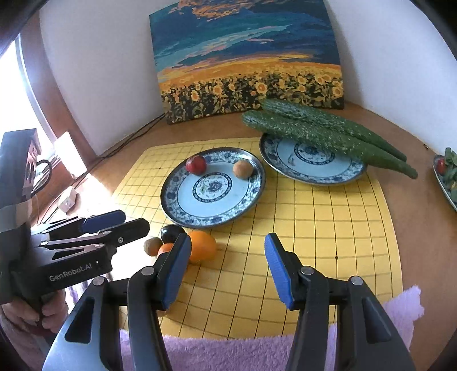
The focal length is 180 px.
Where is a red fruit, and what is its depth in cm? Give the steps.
Position in the image: (196, 164)
Edge pixels: (186, 162), (206, 167)
Size in the image = sqrt((206 - 186)**2 + (167 - 162)**2) = 21 px
Real size ~ 3.1 cm
Distance = focal length * real size / size in the image = 180 * 3.1 / 21 = 26.6 cm
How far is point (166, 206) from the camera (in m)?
0.23
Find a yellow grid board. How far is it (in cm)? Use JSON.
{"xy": [338, 229], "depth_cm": 16.4}
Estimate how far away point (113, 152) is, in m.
0.46
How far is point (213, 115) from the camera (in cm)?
43.2
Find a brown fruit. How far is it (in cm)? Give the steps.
Position in the image: (243, 169)
Edge pixels: (236, 162), (249, 176)
Size in the image = sqrt((249 - 236)**2 + (176 - 162)**2) = 19 px
Real size ~ 2.5 cm
Distance = focal length * real size / size in the image = 180 * 2.5 / 19 = 23.7 cm
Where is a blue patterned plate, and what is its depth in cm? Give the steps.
Position in the image: (211, 199)
Edge pixels: (164, 211), (261, 163)
Size in the image = sqrt((261 - 164)**2 + (211 - 163)**2) = 108 px
Real size ~ 14.6 cm
Distance = focal length * real size / size in the image = 180 * 14.6 / 108 = 24.3 cm
